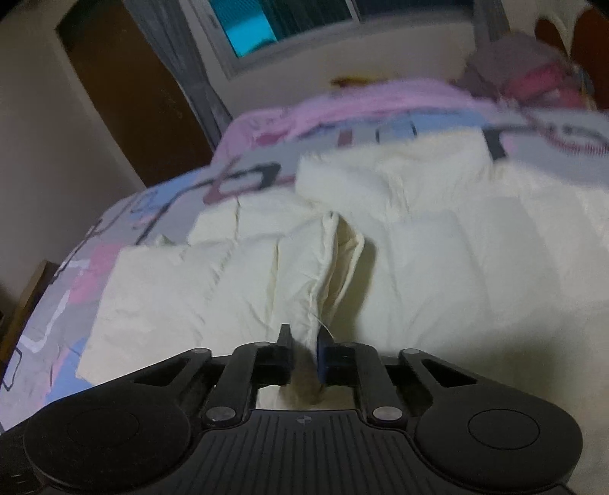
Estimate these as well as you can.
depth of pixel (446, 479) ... 3.5 centimetres
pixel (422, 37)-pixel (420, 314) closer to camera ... Pixel (420, 314)
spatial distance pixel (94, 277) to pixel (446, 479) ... 59.0 centimetres
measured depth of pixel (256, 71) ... 148.3 centimetres
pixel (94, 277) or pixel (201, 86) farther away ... Pixel (201, 86)
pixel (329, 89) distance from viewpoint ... 127.4 centimetres
